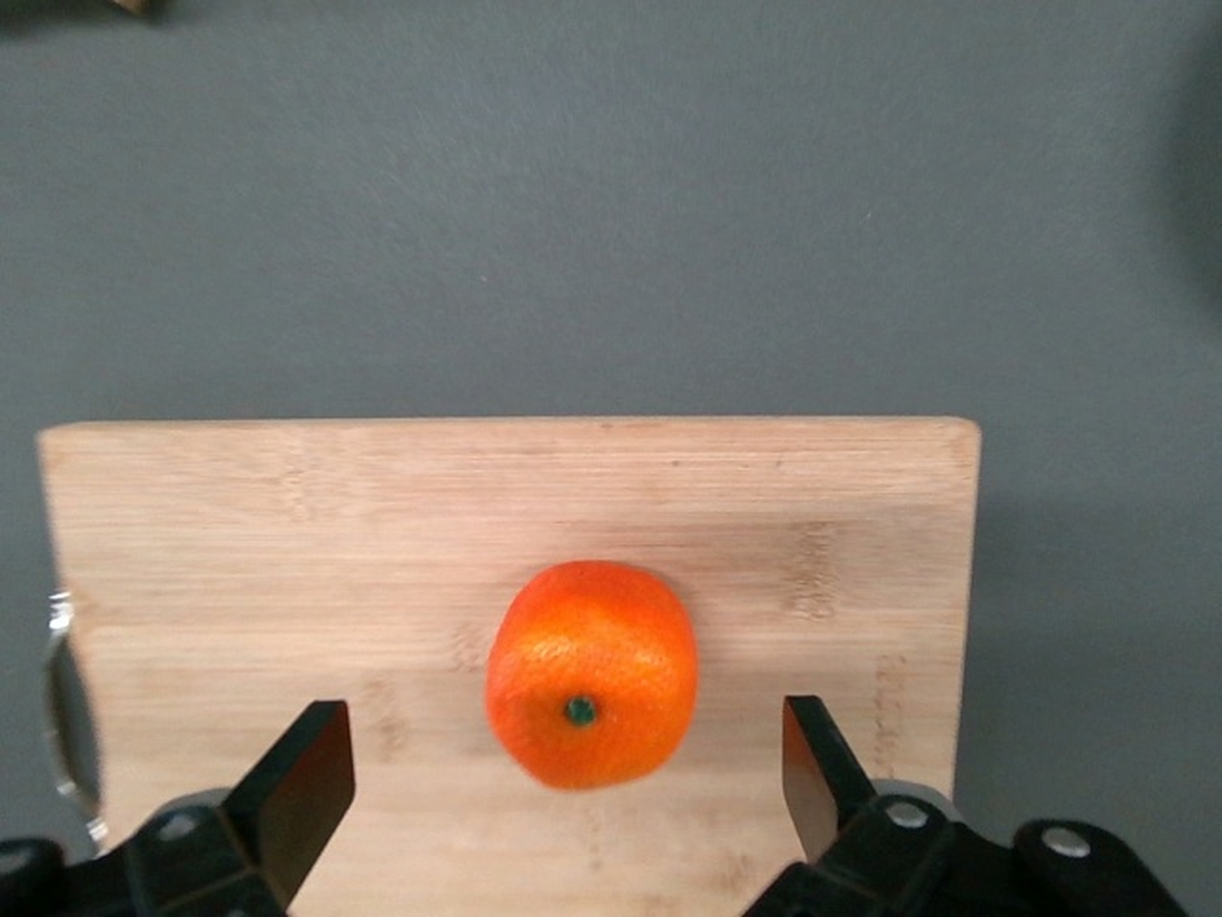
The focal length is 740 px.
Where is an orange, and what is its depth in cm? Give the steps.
Pixel: (590, 673)
Edges: (591, 560), (591, 788)
Apparent span = 788 - 560 = 228 px
True span: about 7.1 cm
Distance = focal length * true span / apparent span = 740 * 7.1 / 228 = 23.0 cm
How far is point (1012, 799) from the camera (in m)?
0.292
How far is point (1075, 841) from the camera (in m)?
0.095
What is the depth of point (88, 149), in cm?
25.7
